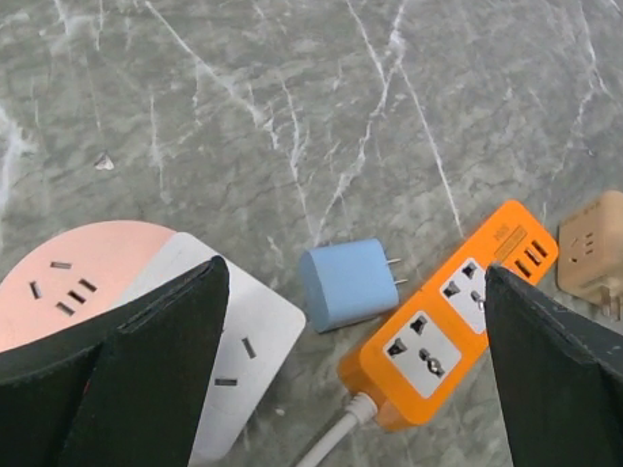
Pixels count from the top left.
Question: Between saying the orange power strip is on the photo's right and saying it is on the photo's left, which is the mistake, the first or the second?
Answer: the second

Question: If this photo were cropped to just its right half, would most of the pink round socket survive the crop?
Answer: no

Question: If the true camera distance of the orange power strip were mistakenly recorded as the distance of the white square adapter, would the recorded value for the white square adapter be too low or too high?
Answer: too high

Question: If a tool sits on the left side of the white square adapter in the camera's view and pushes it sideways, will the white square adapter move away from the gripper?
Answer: no

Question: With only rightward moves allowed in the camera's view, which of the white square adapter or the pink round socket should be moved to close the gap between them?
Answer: the pink round socket

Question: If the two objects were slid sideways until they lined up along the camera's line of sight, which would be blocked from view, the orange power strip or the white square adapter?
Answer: the orange power strip

